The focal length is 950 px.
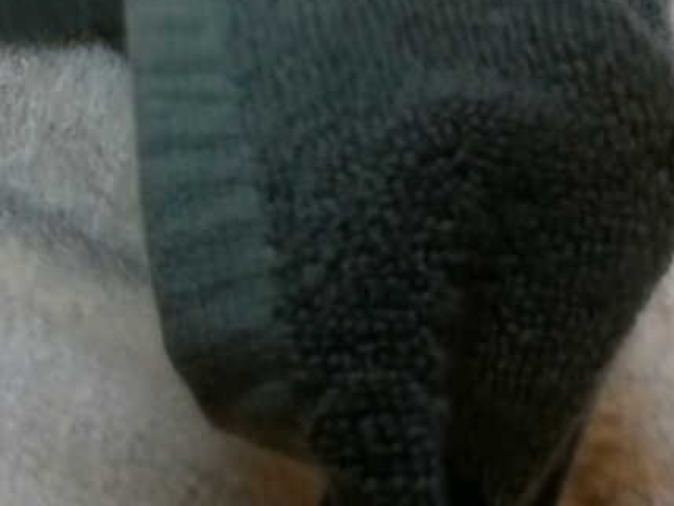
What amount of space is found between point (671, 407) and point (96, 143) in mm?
164

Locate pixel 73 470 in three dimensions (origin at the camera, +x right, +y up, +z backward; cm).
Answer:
(-6.6, -5.5, -24.1)

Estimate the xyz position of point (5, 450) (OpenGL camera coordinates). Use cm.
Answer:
(-8.2, -4.9, -24.0)

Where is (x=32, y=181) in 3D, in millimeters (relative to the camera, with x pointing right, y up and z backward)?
(-76, 18, -239)

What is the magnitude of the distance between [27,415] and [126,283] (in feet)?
0.134

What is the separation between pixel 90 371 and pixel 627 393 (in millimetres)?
139

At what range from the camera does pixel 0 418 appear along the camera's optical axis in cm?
24.0

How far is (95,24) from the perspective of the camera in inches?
8.27

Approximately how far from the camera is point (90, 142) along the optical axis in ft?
0.783

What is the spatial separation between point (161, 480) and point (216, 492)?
1.4cm

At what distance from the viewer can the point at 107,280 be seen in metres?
0.240

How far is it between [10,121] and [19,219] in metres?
0.024

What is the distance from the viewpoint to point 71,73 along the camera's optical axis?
23.3 cm

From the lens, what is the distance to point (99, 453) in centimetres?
24.2

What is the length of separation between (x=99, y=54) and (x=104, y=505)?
0.111 meters

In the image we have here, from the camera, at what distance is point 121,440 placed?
0.795ft

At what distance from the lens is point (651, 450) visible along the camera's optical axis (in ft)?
0.834

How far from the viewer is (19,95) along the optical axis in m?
0.237
